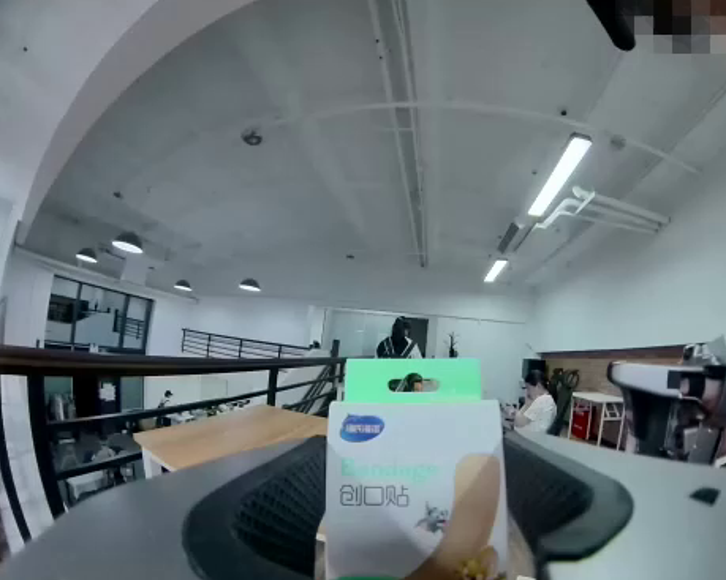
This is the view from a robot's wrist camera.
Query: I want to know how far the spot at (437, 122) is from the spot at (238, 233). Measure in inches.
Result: Roughly 192.7 inches.
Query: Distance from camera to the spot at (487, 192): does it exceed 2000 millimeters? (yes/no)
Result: Yes
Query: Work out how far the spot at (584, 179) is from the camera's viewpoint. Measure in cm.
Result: It's roughly 206.7 centimeters from the lens.
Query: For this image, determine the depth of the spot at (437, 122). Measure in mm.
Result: It's 2123 millimeters away.
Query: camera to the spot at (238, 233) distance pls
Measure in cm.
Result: It's 543.1 centimeters away.
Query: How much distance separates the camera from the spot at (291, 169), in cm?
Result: Close to 334.0 centimeters.
